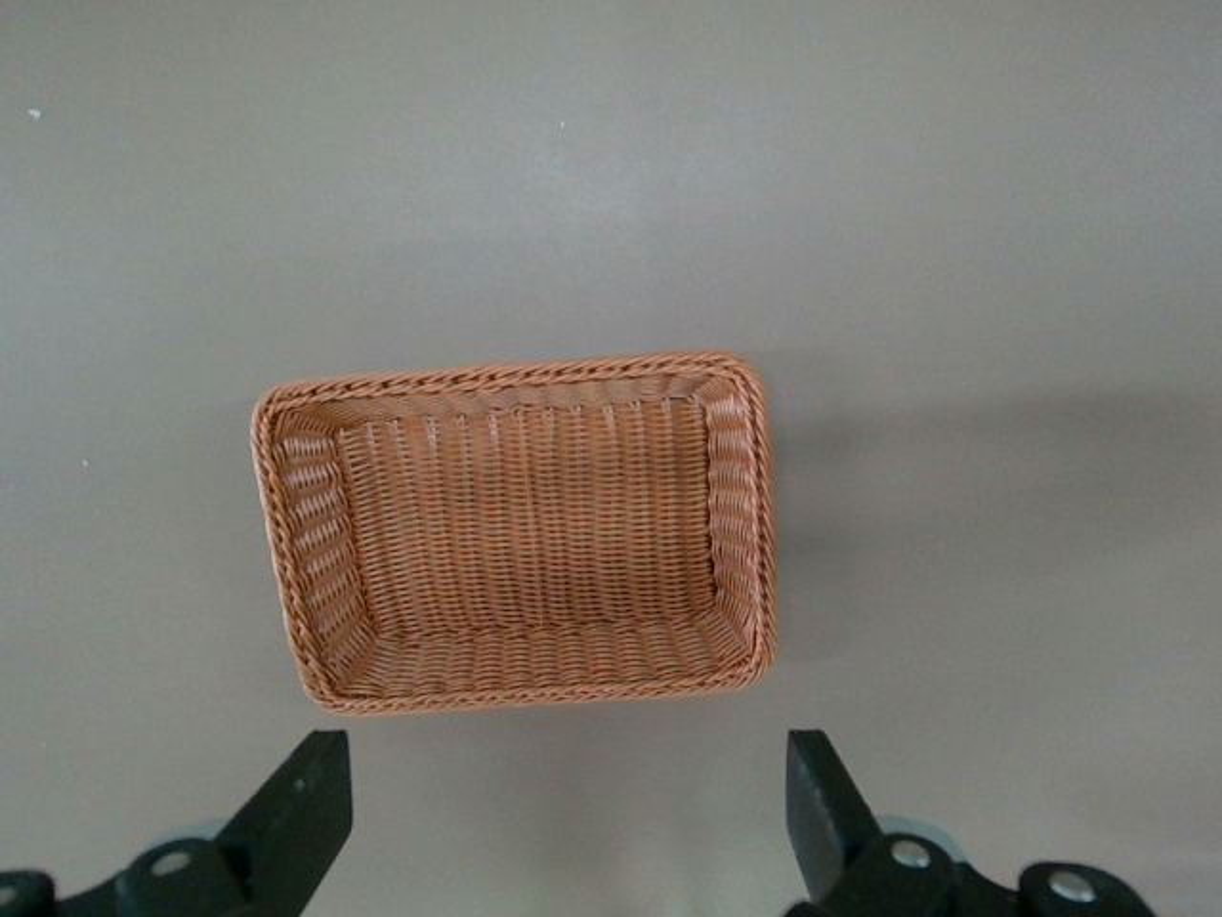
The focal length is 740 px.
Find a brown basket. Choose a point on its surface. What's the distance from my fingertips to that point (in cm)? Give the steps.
Where the fingertips would meet: at (570, 746), depth ~ 16.4 cm
Brown basket: at (541, 533), depth ~ 56.3 cm
Ahead = object depth - fingertip depth = 56.3 - 16.4 = 39.9 cm
Right of the fingertips ~ -4.7 cm
Down from the fingertips ~ -1.1 cm
Straight-line distance = sqrt(ahead**2 + right**2 + down**2) = sqrt(39.9**2 + (-4.7)**2 + (-1.1)**2) = 40.2 cm
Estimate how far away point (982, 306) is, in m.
0.533
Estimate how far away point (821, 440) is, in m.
0.554
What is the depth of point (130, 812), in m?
0.620
